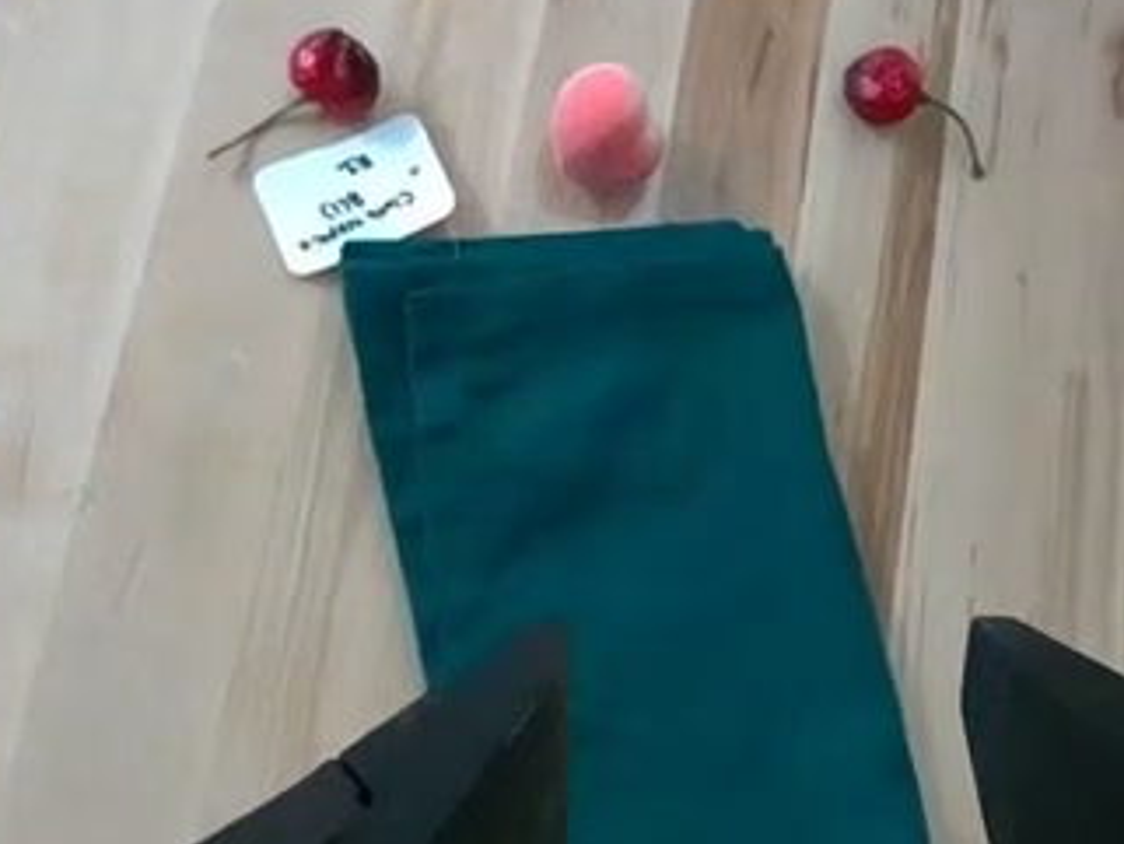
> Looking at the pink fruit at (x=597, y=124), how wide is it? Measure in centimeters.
2.9 cm
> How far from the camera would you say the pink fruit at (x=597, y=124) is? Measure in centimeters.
31.4 cm
